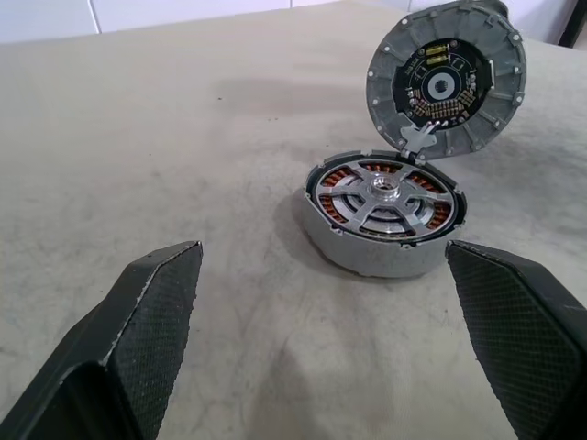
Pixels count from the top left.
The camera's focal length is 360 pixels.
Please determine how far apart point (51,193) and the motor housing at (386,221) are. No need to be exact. ~22 centimeters
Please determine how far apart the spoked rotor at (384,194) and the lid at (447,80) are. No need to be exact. ~8 centimeters
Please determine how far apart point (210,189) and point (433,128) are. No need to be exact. ~15 centimeters
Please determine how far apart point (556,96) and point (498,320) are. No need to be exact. ~42 centimeters
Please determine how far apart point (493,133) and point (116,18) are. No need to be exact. ~61 centimeters
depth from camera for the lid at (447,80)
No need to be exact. It's 21 centimeters away.
